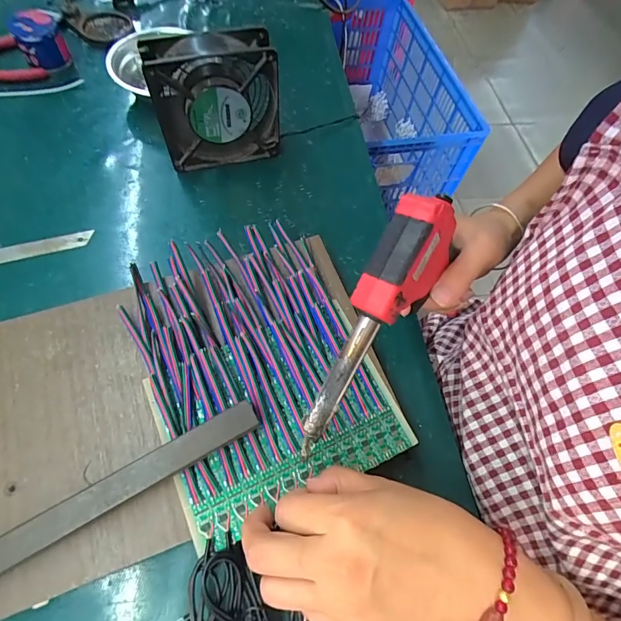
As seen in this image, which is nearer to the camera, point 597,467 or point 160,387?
point 597,467

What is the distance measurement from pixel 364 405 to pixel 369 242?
0.18 metres

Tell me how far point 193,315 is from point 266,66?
242 millimetres

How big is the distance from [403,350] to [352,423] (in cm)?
9.3

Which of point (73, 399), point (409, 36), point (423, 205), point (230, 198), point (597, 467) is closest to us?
point (597, 467)

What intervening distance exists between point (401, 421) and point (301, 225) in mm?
226

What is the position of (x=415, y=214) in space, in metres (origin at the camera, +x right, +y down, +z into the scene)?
(0.065, -0.059, 0.242)

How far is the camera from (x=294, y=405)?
0.30 m

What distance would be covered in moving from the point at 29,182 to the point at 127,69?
18.3 cm

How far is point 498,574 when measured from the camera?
0.666ft

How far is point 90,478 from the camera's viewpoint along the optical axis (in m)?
0.27

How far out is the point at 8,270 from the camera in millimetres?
369

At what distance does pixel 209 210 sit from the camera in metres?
0.42

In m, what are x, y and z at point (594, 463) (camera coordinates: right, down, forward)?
(0.143, 0.077, 0.198)

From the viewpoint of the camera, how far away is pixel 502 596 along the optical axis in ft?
0.65

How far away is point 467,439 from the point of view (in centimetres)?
31.0

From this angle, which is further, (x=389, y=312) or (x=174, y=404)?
(x=174, y=404)

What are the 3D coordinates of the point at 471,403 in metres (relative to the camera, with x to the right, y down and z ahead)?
(0.129, 0.075, 0.314)

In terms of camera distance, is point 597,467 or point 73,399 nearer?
point 597,467

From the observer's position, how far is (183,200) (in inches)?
16.77

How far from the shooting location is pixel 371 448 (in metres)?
0.28

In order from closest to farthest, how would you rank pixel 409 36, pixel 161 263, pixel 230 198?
1. pixel 161 263
2. pixel 230 198
3. pixel 409 36

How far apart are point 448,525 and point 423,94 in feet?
4.22
